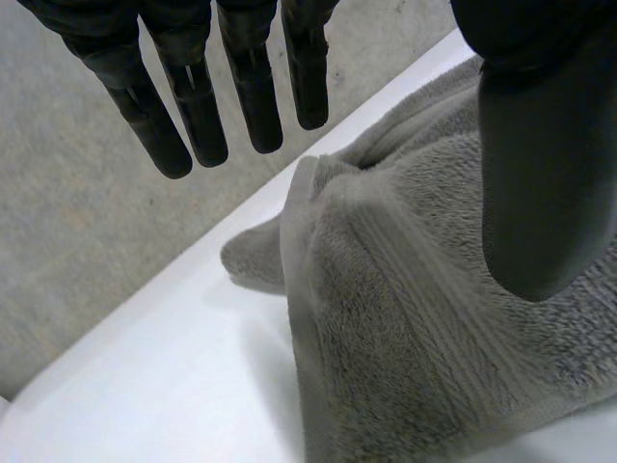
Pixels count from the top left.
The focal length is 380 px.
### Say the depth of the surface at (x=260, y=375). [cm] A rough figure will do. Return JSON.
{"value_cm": 24}

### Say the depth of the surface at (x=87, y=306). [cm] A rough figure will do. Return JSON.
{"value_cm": 61}

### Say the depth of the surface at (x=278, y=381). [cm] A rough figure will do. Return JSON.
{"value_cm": 22}

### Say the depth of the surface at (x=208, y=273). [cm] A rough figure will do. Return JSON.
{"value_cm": 46}

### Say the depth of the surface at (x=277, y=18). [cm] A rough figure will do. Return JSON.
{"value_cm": 67}

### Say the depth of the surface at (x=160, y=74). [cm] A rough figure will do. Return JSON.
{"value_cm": 60}

